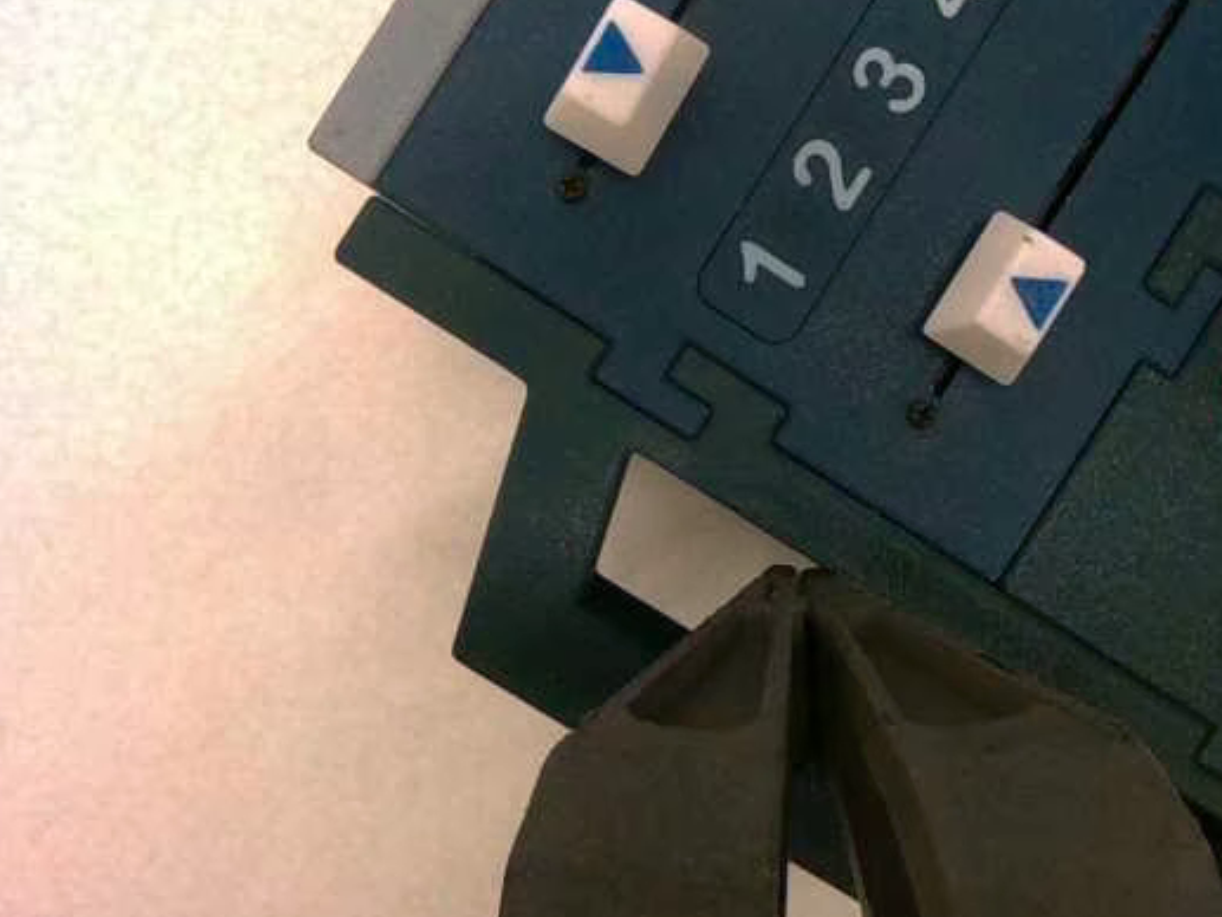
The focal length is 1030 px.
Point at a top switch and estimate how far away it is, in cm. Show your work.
Pixel: (634, 74)
Edges: (589, 150), (665, 19)
Size in the image = sqrt((665 - 589)**2 + (150 - 19)**2) = 151 px
Real size ~ 1.8 cm
Depth = focal length * real size / size in the image = 1030 * 1.8 / 151 = 12.3 cm
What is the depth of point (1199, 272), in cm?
14.6
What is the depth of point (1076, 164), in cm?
14.5
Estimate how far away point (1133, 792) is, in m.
0.075
